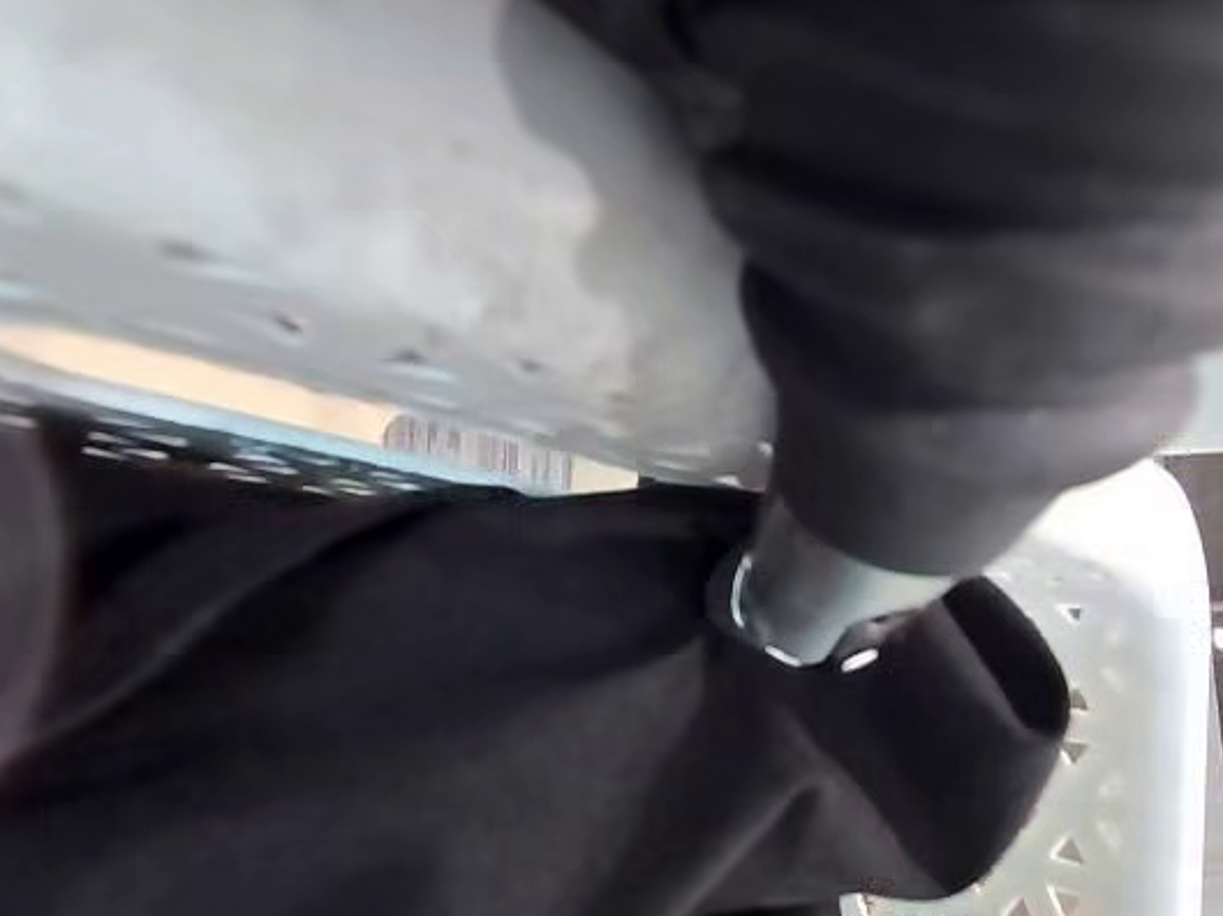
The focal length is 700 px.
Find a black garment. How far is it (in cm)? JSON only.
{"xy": [428, 759], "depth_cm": 8.7}
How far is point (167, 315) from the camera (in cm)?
5.5
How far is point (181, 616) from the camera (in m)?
0.090
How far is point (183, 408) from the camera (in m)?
0.073
